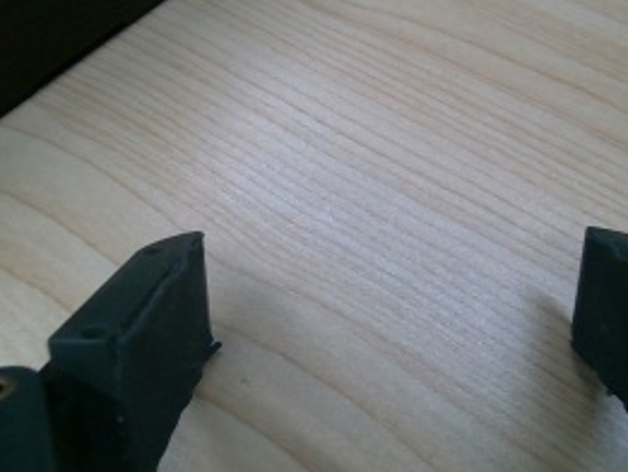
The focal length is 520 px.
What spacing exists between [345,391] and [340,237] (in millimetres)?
33

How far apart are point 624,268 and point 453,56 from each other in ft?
0.278

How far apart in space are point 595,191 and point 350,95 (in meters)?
0.064

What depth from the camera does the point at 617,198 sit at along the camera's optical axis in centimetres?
11.6

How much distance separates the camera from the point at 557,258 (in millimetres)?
109

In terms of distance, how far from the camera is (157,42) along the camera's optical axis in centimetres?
14.8

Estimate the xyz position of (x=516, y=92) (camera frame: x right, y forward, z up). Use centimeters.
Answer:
(5.3, 13.3, 3.7)

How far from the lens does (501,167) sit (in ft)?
0.399

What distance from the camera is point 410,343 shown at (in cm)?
10.3

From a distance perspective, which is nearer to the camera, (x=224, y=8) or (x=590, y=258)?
(x=590, y=258)

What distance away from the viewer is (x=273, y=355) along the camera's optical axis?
103mm

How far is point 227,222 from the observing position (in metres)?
0.118

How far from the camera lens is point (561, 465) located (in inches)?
3.55

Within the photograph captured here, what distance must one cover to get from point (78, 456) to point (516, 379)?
75 millimetres

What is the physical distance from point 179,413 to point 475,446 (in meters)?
0.052

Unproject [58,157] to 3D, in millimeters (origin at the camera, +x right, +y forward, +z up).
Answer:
(-62, 129, 19)

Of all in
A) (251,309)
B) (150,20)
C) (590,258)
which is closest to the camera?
(590,258)

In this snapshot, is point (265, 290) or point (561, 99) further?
point (561, 99)

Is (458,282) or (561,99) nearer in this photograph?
(458,282)

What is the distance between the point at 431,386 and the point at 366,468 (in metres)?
0.019

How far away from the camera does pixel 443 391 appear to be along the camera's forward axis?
9.8cm

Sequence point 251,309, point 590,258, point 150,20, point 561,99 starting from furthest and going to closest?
point 150,20, point 561,99, point 251,309, point 590,258

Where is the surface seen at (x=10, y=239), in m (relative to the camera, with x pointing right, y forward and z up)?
(-0.067, 0.119, -0.001)
